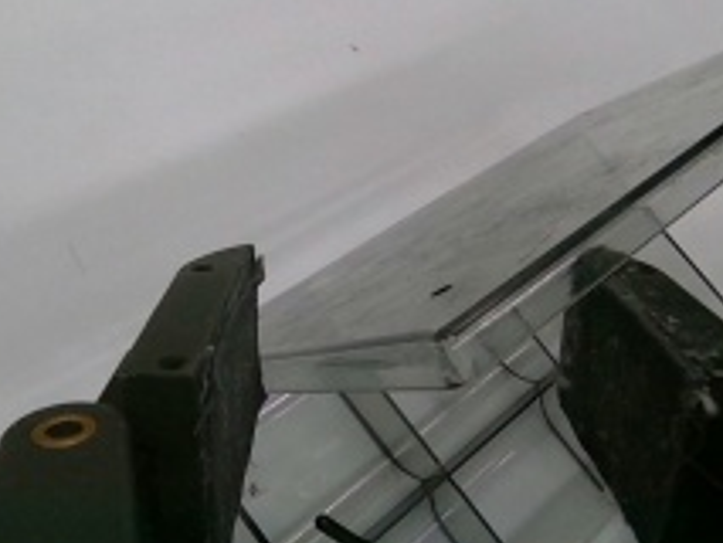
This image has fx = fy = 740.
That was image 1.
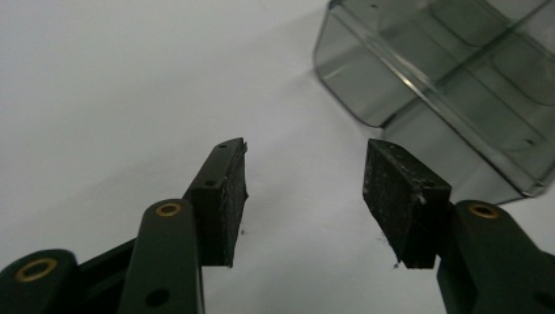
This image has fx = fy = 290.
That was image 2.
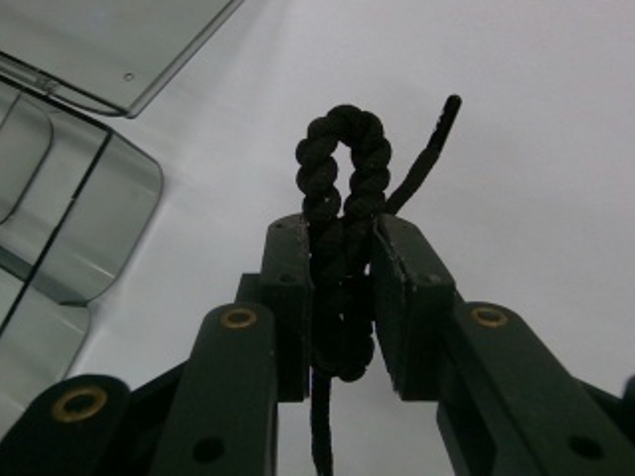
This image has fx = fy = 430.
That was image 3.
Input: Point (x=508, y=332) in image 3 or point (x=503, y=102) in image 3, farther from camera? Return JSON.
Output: {"answer": "point (x=503, y=102) in image 3"}
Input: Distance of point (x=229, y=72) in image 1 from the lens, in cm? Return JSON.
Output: {"answer_cm": 29.2}
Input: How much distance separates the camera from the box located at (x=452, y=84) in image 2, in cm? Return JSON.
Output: {"answer_cm": 18.9}
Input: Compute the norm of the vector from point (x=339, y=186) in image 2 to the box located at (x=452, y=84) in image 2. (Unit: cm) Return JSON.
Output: {"answer_cm": 11.3}
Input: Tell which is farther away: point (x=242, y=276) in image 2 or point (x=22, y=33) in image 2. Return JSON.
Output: {"answer": "point (x=22, y=33) in image 2"}
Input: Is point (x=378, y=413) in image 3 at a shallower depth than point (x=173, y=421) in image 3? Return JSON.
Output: {"answer": false}
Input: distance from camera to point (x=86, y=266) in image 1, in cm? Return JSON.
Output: {"answer_cm": 23.7}
